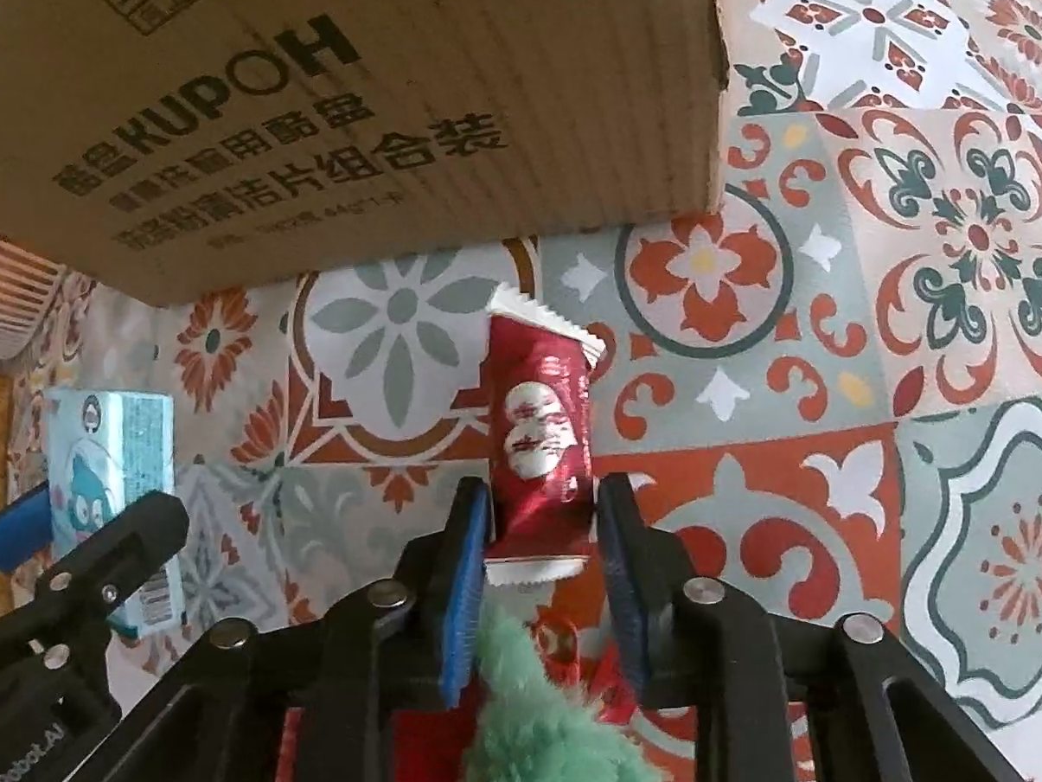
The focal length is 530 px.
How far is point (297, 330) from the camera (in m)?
0.173
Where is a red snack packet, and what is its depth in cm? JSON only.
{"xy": [540, 364], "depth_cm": 12.0}
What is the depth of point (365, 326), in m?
0.166
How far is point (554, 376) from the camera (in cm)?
11.9
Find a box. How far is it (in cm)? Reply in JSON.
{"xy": [280, 17], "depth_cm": 6.6}
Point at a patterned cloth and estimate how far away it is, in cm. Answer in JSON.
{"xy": [919, 384], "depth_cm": 11.6}
